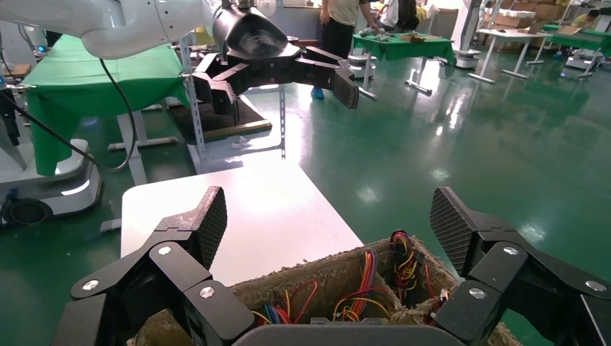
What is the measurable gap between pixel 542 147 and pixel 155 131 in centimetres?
332.4

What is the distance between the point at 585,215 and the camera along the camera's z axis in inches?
76.40

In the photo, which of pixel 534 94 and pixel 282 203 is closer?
pixel 282 203

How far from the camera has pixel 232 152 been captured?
1.77 m

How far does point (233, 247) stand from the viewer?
791 mm

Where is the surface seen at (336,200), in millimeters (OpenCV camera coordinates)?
(184, 148, 1988)

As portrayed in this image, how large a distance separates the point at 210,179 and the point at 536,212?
200.5 cm

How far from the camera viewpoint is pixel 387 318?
386 millimetres

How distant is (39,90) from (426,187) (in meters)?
2.07

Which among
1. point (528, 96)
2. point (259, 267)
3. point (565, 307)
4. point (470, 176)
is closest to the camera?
point (565, 307)

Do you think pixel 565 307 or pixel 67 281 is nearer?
pixel 565 307

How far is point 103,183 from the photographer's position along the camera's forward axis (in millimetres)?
2036

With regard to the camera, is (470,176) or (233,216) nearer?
(233,216)

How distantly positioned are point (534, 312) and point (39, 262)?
1988mm

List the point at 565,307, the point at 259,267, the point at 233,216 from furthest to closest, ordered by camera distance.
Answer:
the point at 233,216 → the point at 259,267 → the point at 565,307

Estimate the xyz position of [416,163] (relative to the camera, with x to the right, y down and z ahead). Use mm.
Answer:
(827, -95, 2378)

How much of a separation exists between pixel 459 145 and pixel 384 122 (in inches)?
27.17

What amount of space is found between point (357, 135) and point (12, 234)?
7.785 ft

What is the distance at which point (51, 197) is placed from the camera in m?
1.64

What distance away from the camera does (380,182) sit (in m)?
2.17

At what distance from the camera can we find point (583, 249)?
171.2cm

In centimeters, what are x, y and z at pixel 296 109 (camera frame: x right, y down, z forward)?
(-11.4, -69.2, 323.5)

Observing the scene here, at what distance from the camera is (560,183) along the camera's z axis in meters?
2.22
